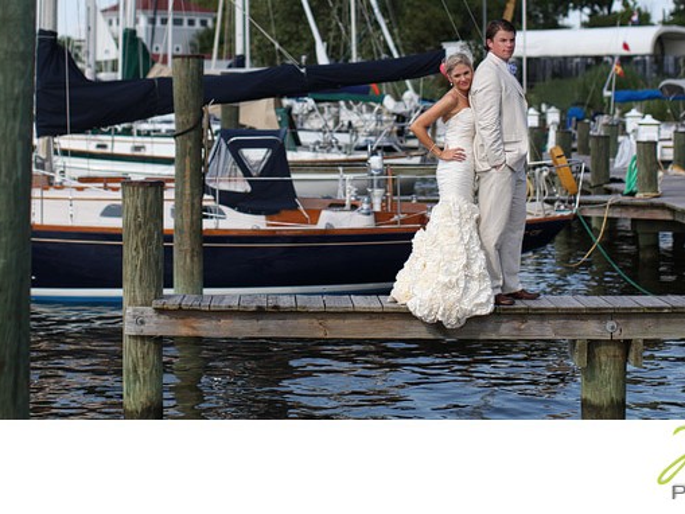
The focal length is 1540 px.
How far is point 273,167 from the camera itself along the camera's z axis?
17.9 metres

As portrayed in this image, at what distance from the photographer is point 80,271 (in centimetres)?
1785

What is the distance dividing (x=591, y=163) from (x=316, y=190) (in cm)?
598

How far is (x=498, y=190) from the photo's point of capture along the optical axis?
9.84m

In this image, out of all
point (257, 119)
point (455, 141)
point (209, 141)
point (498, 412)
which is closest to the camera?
point (455, 141)

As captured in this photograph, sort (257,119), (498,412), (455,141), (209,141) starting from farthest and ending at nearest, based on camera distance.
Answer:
(257,119) → (209,141) → (498,412) → (455,141)

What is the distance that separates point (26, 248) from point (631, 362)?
192 inches

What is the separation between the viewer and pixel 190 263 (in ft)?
45.6

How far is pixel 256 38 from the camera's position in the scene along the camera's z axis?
50907 mm

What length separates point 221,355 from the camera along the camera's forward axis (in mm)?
15211

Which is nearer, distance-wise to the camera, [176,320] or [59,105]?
[176,320]

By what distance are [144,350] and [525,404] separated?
3.94 meters

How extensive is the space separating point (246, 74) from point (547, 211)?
162 inches

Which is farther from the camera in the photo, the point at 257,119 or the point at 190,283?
the point at 257,119

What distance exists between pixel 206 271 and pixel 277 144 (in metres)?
1.71

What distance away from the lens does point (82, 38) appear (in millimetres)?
24658

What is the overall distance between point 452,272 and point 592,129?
3423cm

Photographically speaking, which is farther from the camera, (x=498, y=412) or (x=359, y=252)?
(x=359, y=252)

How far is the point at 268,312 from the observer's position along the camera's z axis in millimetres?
10321

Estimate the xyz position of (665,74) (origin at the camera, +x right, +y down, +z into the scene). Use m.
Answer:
(11.65, -6.58, 55.59)

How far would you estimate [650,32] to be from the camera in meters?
54.7

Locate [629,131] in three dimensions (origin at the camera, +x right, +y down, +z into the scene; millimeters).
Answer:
(5852, -2569, 31451)

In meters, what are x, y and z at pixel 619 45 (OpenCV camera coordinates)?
(9.88, -7.55, 54.90)
